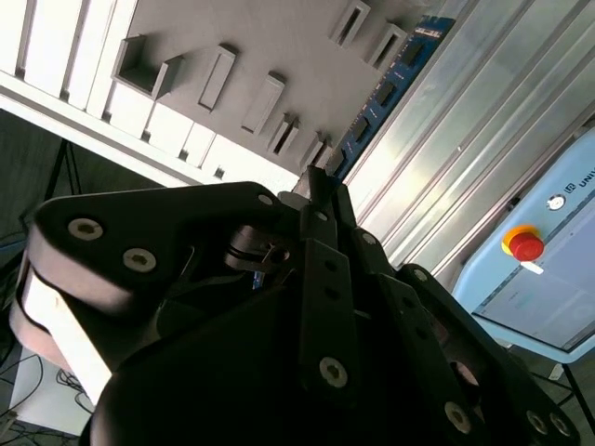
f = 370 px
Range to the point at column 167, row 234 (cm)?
It's 8.2 cm away.
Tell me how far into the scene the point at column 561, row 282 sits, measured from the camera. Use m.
0.415 m or so.
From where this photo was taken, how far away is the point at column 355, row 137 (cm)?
Estimated at 15.6 cm.
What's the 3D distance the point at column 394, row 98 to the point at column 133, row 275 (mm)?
The distance is about 118 mm.
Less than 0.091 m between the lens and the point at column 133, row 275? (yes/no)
yes
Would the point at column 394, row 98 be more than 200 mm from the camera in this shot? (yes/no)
no
